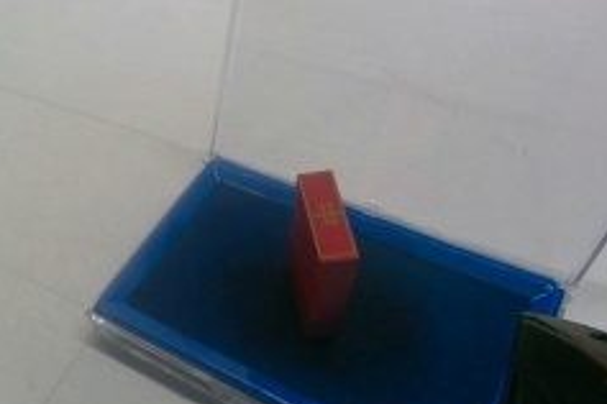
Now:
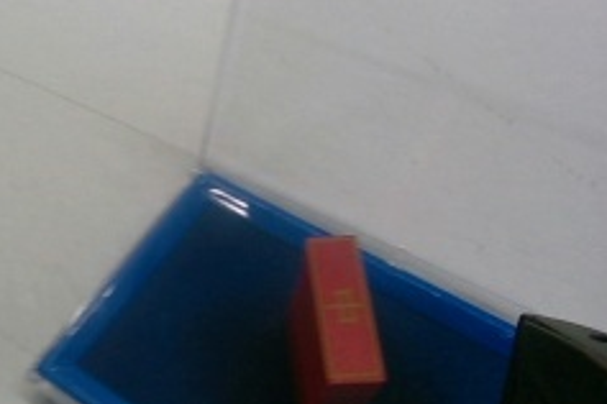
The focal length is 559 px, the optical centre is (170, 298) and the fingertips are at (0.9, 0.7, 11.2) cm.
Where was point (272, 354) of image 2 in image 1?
[279, 284]
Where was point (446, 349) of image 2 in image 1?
[414, 270]
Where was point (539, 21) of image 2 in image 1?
[472, 37]
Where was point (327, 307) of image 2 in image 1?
[314, 216]
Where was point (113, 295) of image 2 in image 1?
[151, 250]
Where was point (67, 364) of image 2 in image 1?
[118, 302]
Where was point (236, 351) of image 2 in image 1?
[251, 284]
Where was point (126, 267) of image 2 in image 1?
[157, 231]
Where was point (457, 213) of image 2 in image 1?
[418, 180]
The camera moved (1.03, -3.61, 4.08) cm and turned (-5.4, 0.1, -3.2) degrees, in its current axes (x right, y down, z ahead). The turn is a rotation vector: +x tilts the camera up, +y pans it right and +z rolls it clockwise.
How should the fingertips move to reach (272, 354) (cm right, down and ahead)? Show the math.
Match in image 1: (279, 284)
Lens distortion: small
With the camera's turn undone = (279, 284) rotated by (5.4, -0.1, 3.2) degrees = (281, 237)
Parallax in y = 237 - 354 = -117 px
Pixels from centre = 237 - 298 = -61 px
Depth = (focal length * move down - pixels from centre * move ahead) / parallax = (559 * (-3.61) - (-61) * 4.08) / (-117) = (-2017.99 - (-248.88)) / (-117) = -1769.11 / (-117) = 15.1 cm
Right of the camera = (x - centre x) * depth / focal length = (272 - 170) * 15.1 / 559 = 2.8 cm
Down from the camera = (y - centre y) * depth / focal length = (354 - 298) * 15.1 / 559 = 1.5 cm
Offset = (right, down, depth) - fingertips = (2.8, 1.5, 15.1) - (0.9, 0.7, 11.2) = (1.9, 0.8, 3.9) cm
Between the fingers? no
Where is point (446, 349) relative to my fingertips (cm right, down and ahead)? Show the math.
Match in image 1: (414, 270)
Lens distortion: small
With the camera's turn undone = (414, 270) rotated by (5.4, -0.1, 3.2) degrees = (417, 231)
Parallax in y = 231 - 349 = -118 px
Pixels from centre = 231 - 298 = -67 px
Depth = (focal length * move down - pixels from centre * move ahead) / parallax = (559 * (-3.61) - (-67) * 4.08) / (-118) = (-2017.99 - (-273.36)) / (-118) = -1744.63 / (-118) = 14.8 cm
Right of the camera = (x - centre x) * depth / focal length = (446 - 170) * 14.8 / 559 = 7.3 cm
Down from the camera = (y - centre y) * depth / focal length = (349 - 298) * 14.8 / 559 = 1.4 cm
Offset = (right, down, depth) - fingertips = (7.3, 1.4, 14.8) - (0.9, 0.7, 11.2) = (6.4, 0.7, 3.6) cm
Between the fingers? no
